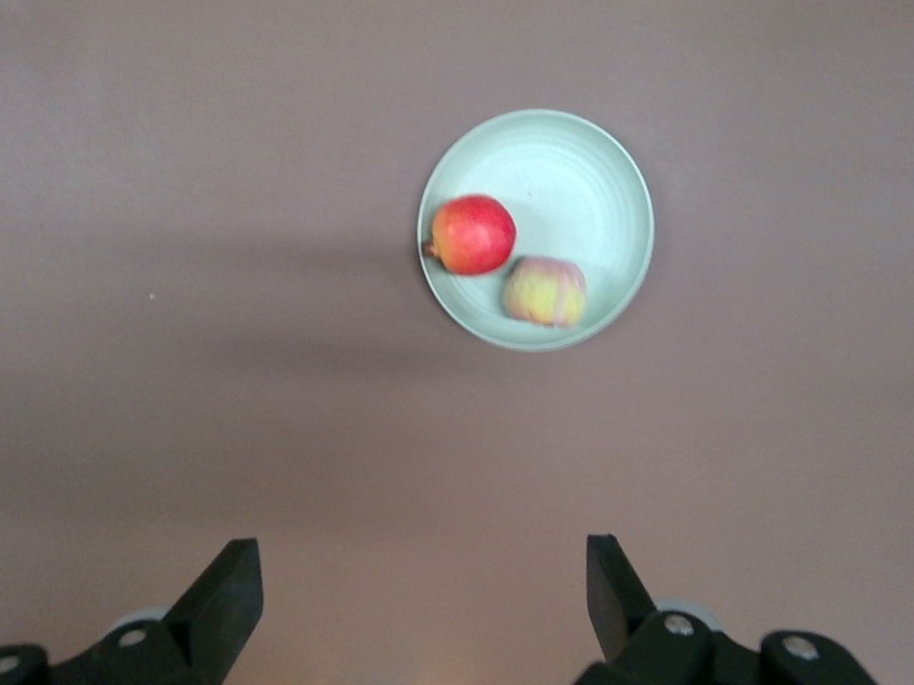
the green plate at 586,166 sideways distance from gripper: Right 0.135 metres
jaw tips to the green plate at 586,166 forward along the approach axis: 0.386 metres
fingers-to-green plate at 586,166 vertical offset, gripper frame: Up 0.187 metres
